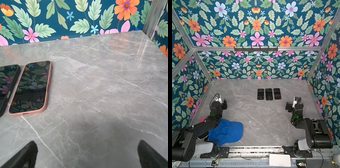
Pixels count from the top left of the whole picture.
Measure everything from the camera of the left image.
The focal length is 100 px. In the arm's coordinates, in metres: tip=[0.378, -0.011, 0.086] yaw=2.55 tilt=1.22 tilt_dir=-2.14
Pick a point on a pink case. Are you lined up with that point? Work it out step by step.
Pink case: at (28, 113)
Going straight down, the gripper lands at: (88, 161)
Error right in the picture ≈ -0.114 m
Error up in the picture ≈ 0.073 m
Picture right, in the arm's axes = (cos(yaw), sin(yaw)) = (cos(2.55), sin(2.55)) = (-0.830, 0.558)
Picture up, in the arm's axes = (-sin(yaw), cos(yaw)) = (-0.558, -0.830)
Move = error right × picture right + error up × picture up = -0.114 × (-0.830, 0.558) + 0.073 × (-0.558, -0.830) = (0.054, -0.124) m
New position = tip + move = (0.378, -0.011) + (0.054, -0.124) = (0.432, -0.135) m
Length of the move = √(0.054² + (-0.124)²) = 0.135 m
Lined up (within 0.02 m)? 0.135 ≥ 0.02, so no
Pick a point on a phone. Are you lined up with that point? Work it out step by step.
Phone: at (29, 87)
Going straight down, the gripper lands at: (88, 161)
Error right in the picture ≈ -0.127 m
Error up in the picture ≈ 0.129 m
Picture right, in the arm's axes = (cos(yaw), sin(yaw)) = (cos(2.55), sin(2.55)) = (-0.830, 0.558)
Picture up, in the arm's axes = (-sin(yaw), cos(yaw)) = (-0.558, -0.830)
Move = error right × picture right + error up × picture up = -0.127 × (-0.830, 0.558) + 0.129 × (-0.558, -0.830) = (0.033, -0.178) m
New position = tip + move = (0.378, -0.011) + (0.033, -0.178) = (0.411, -0.189) m
Length of the move = √(0.033² + (-0.178)²) = 0.181 m
Lined up (within 0.02 m)? 0.181 ≥ 0.02, so no
